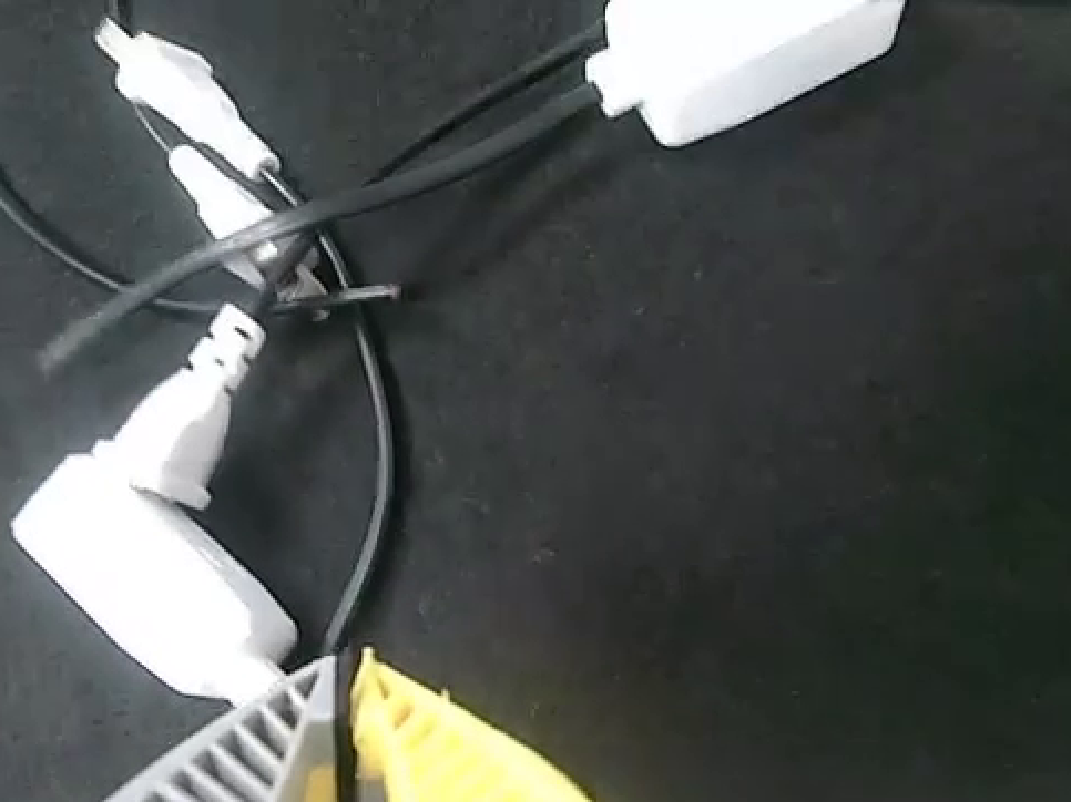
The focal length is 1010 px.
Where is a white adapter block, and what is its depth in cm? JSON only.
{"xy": [701, 67], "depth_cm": 18.8}
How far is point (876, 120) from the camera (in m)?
0.19
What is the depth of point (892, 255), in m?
0.19
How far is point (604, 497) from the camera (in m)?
0.19
